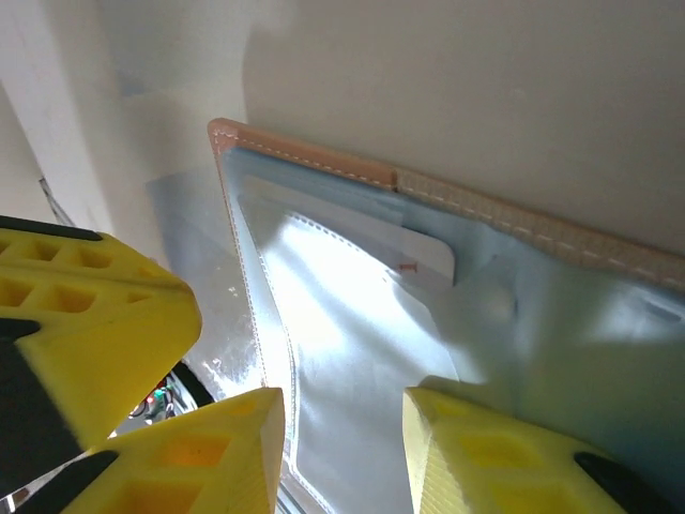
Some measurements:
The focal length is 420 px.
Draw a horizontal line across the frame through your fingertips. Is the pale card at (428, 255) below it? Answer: no
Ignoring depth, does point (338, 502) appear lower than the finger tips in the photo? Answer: yes
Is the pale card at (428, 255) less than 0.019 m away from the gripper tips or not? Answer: no
